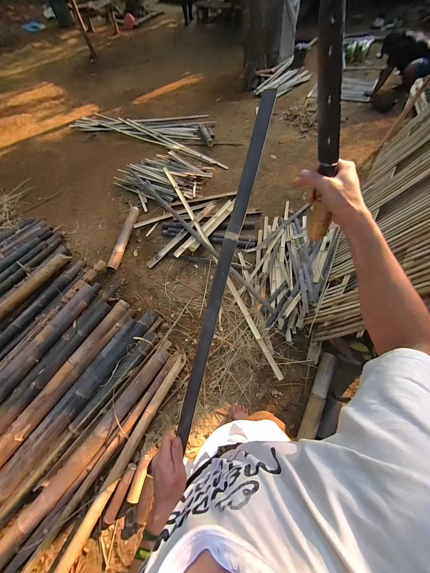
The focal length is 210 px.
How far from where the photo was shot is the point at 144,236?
2.21 m

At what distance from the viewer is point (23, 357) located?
1.54 metres

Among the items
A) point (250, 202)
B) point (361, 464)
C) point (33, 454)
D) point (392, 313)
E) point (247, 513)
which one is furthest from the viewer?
point (250, 202)

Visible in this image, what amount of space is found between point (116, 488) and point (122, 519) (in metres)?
0.15

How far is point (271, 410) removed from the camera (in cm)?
136.2

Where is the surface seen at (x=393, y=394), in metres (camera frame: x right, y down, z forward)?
(0.195, 0.118, 0.234)

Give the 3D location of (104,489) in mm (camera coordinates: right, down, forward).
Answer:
(-609, 1115, 1175)

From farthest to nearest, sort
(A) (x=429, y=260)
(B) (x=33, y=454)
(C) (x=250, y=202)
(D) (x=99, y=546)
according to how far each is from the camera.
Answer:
1. (C) (x=250, y=202)
2. (B) (x=33, y=454)
3. (D) (x=99, y=546)
4. (A) (x=429, y=260)

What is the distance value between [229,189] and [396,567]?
266.9cm

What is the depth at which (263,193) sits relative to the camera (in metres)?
2.35

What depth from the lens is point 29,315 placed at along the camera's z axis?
68.05 inches

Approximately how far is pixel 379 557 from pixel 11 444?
1.93 meters

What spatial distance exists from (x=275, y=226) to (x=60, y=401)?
2161 millimetres

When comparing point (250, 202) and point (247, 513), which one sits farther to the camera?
point (250, 202)

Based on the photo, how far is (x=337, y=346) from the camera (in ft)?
5.14

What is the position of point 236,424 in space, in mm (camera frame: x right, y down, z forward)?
(62, 397, 616)

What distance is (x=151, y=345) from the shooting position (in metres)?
1.50

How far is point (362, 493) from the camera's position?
16.5 centimetres

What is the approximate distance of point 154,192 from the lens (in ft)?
8.06

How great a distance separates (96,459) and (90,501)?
19.1 cm

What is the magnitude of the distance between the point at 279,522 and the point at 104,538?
1576mm

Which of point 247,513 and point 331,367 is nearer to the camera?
point 247,513

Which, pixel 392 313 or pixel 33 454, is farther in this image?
pixel 33 454
